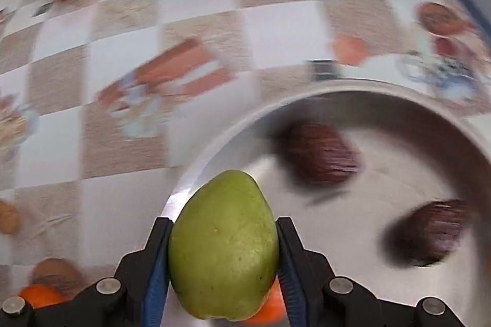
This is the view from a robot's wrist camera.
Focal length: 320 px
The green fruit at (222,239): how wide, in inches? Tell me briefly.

Maybe 1.4 inches.

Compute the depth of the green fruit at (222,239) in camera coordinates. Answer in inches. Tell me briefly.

Around 3.7 inches.

